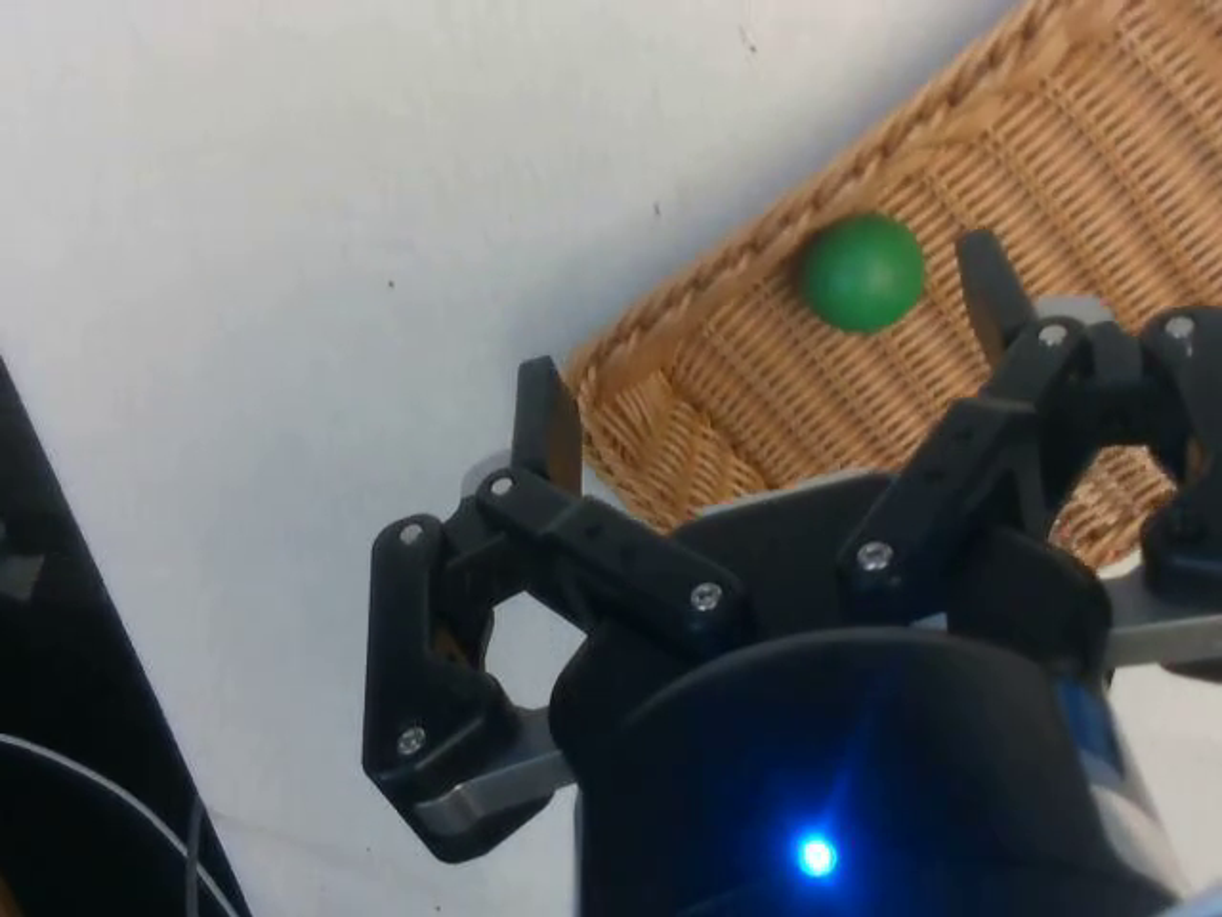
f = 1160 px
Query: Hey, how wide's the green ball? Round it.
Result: 0.04 m
